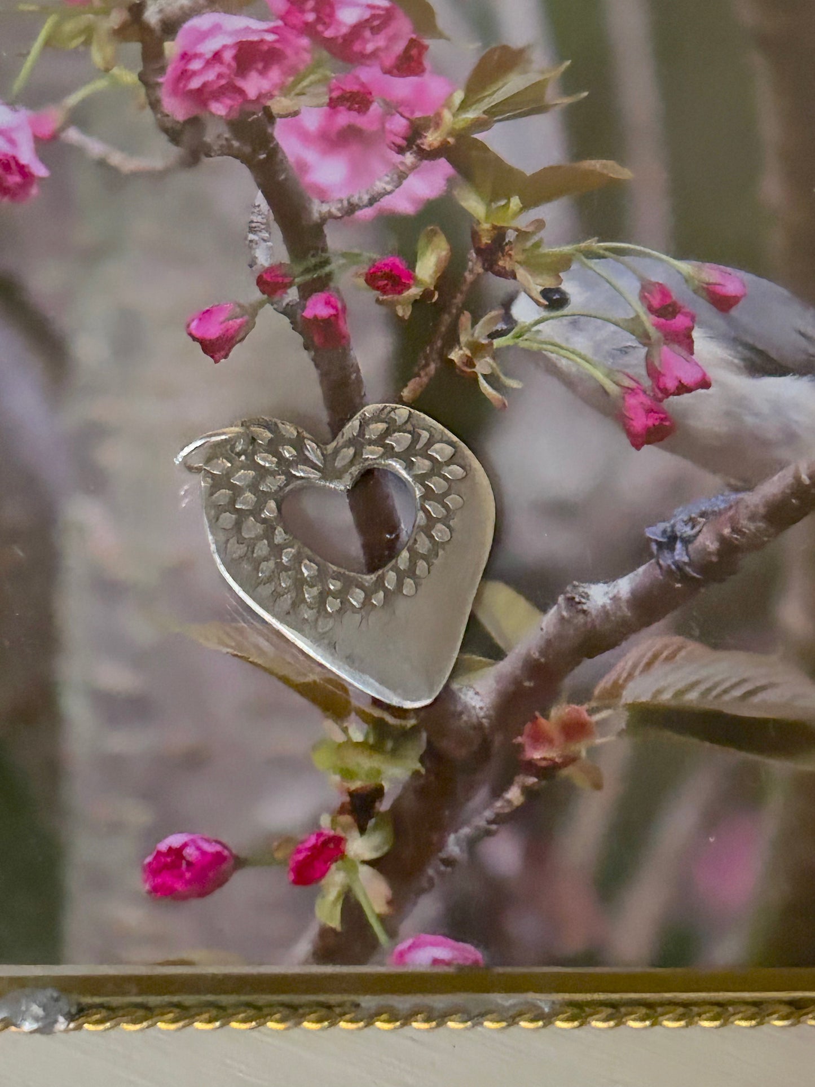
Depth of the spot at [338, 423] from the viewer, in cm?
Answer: Maybe 8.7 centimetres.
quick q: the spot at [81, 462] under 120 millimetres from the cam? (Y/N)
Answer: Y.
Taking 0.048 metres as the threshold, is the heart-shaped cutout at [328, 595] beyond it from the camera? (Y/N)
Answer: Y.
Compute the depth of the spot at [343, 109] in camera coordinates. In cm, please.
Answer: About 8.4 centimetres from the camera.
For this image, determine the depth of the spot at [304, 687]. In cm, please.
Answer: I'd say 8.8 centimetres.
